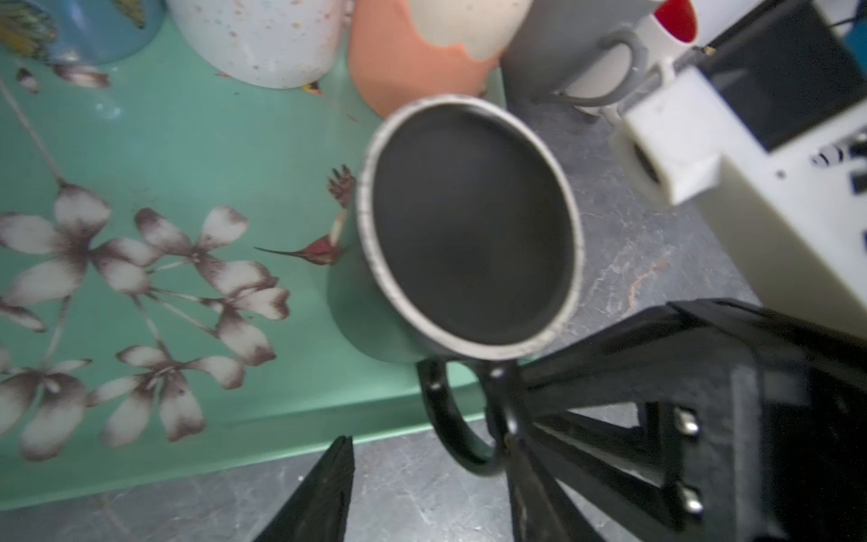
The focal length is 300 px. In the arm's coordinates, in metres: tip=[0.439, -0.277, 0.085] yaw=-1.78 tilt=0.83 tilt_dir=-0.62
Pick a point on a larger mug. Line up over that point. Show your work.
Larger mug: pixel (455, 272)
Going straight down, the gripper lands at: (380, 416)
Offset right in the image ≈ 0.000 m
Offset up in the image ≈ 0.048 m
Image right, in the arm's axes = (cos(yaw), sin(yaw)) = (cos(-1.78), sin(-1.78)) = (-0.208, -0.978)
Image up, in the arm's axes = (-sin(yaw), cos(yaw)) = (0.978, -0.208)
Move = offset right * image right + offset up * image up = 0.000 * (-0.208, -0.978) + 0.048 * (0.978, -0.208) = (0.047, -0.010) m
Target = tip + move = (0.439, -0.277) + (0.047, -0.010) = (0.486, -0.287) m
Length of the move = sqrt(0.047^2 + (-0.010)^2) = 0.048 m
Already lined up (within 0.02 m)? 0.048 >= 0.02, so no
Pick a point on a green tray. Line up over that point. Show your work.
Green tray: pixel (182, 142)
Going straight down, the gripper lands at: (380, 416)
Offset right in the image ≈ -0.104 m
Offset up in the image ≈ 0.123 m
Image right, in the arm's axes = (cos(yaw), sin(yaw)) = (cos(-1.78), sin(-1.78)) = (-0.208, -0.978)
Image up, in the arm's axes = (-sin(yaw), cos(yaw)) = (0.978, -0.208)
Move = offset right * image right + offset up * image up = -0.104 * (-0.208, -0.978) + 0.123 * (0.978, -0.208) = (0.142, 0.076) m
Target = tip + move = (0.439, -0.277) + (0.142, 0.076) = (0.581, -0.201) m
Length of the move = sqrt(0.142^2 + 0.076^2) = 0.161 m
Already lined up (within 0.02 m)? 0.161 >= 0.02, so no
